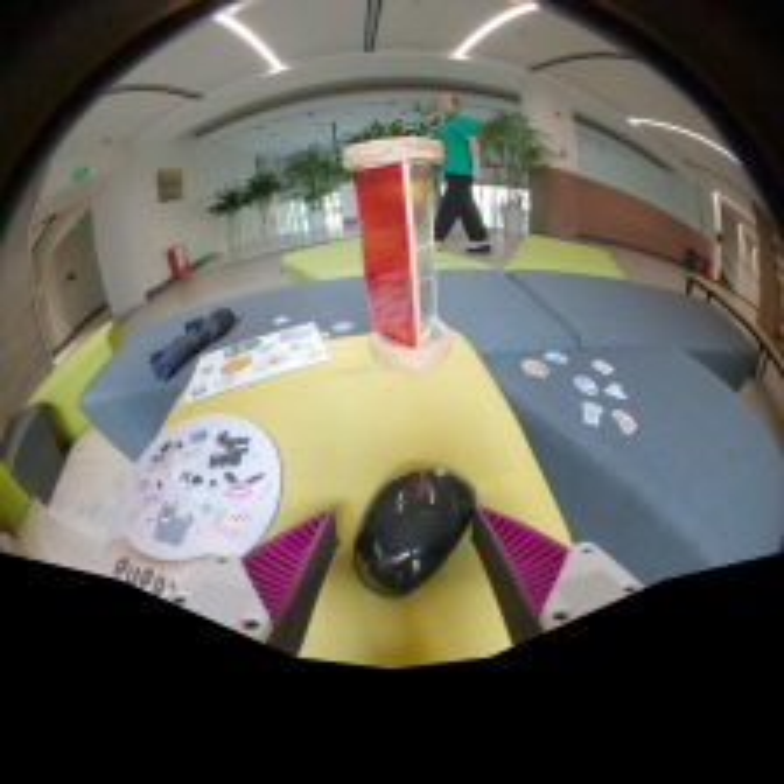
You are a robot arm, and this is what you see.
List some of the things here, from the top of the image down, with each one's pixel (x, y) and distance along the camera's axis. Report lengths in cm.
- green potted plant: [309, 173], 499.8 cm
- red prism with wooden ends: [393, 176], 23.1 cm
- green potted plant: [260, 190], 480.6 cm
- green potted plant: [225, 204], 474.4 cm
- dark blue folded umbrella: [197, 334], 55.2 cm
- small sticker: [537, 369], 41.7 cm
- small sticker: [586, 386], 37.3 cm
- small sticker: [589, 411], 33.7 cm
- small sticker: [624, 421], 31.2 cm
- round white sticker mat: [204, 484], 23.2 cm

